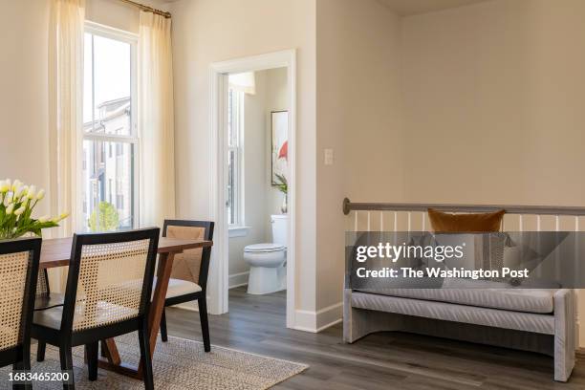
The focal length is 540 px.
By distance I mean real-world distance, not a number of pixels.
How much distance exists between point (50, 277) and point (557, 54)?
449 centimetres

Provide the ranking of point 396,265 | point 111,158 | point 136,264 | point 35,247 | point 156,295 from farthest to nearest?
point 111,158 → point 396,265 → point 156,295 → point 136,264 → point 35,247

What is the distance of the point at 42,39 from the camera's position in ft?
13.0

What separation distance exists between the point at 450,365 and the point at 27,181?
3155 mm

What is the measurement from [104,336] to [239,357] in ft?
3.70

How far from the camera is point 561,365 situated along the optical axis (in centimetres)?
304

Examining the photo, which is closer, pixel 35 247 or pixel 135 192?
pixel 35 247

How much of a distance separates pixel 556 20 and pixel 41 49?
13.7 feet

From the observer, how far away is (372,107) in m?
4.88

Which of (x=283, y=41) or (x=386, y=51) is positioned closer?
(x=283, y=41)

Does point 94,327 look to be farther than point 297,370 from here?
No

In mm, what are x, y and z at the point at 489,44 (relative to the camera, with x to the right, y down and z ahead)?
(1815, -1385, 4969)

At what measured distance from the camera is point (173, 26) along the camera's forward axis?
4992 mm

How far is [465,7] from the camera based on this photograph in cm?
509

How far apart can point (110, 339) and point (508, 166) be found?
3640mm

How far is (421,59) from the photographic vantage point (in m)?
5.35

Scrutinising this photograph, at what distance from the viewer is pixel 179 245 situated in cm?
308

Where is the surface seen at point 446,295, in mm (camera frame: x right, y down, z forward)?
(980, 640, 3430)

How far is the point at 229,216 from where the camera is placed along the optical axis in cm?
602

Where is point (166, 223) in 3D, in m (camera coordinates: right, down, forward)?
(-0.94, 0.21, 4.05)

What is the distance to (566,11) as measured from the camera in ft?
14.9

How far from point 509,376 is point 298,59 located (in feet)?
8.65

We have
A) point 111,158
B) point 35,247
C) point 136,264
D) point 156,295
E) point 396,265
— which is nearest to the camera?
point 35,247
